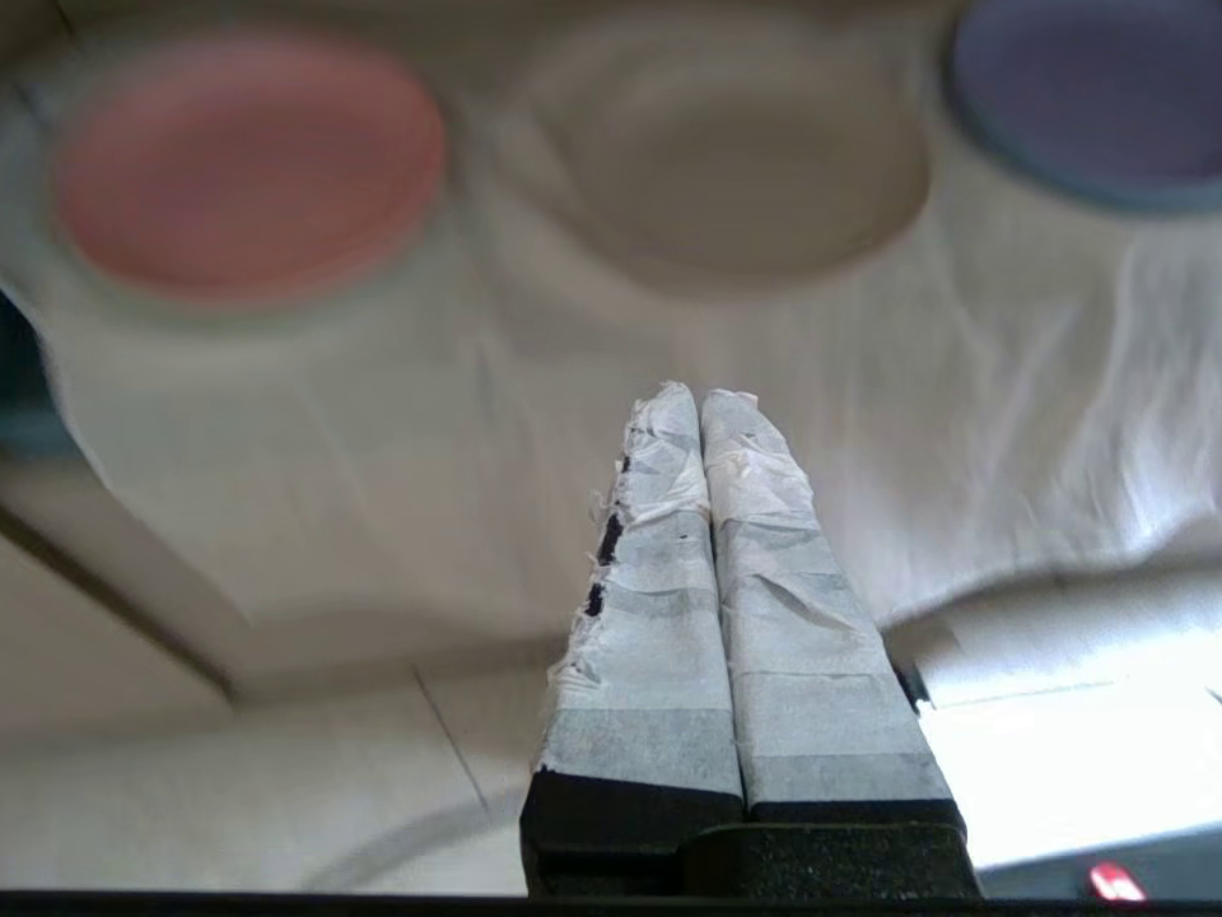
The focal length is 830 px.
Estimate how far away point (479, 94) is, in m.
0.472
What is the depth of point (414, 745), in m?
0.755
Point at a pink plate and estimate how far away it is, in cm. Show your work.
Position in the image: (251, 157)
Opposite edges: (54, 170), (441, 170)
Apparent size = 441 − 54 = 387 px
True size ≈ 19.4 cm
Distance from the camera = focal length × true size ÷ apparent size = 830 × 19.4 ÷ 387 = 41.6 cm
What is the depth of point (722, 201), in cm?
46.1
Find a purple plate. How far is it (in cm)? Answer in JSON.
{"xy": [1139, 97], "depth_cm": 50.6}
